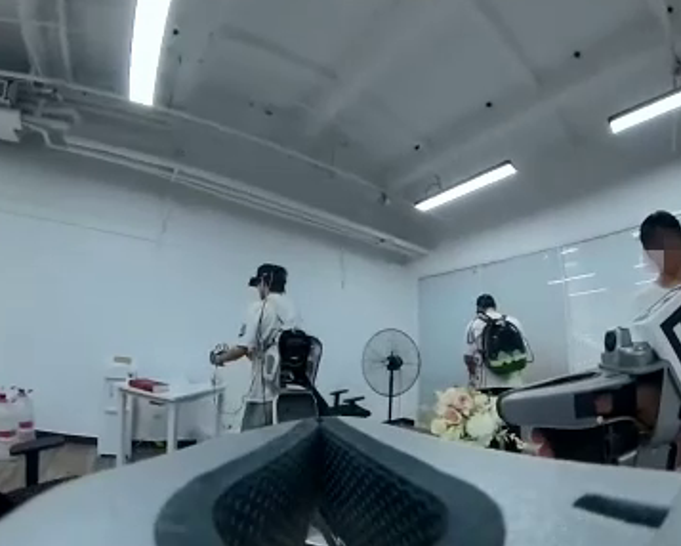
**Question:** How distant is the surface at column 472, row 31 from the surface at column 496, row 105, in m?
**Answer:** 0.993 metres.

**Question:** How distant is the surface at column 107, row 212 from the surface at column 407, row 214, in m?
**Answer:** 4.328 metres.

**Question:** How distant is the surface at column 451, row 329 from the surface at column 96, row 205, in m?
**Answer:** 4.867 metres.

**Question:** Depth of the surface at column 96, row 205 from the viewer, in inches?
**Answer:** 95.3 inches.

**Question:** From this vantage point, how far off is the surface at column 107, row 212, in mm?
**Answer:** 2487 millimetres.

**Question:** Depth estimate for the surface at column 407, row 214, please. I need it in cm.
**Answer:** 483.9 centimetres.

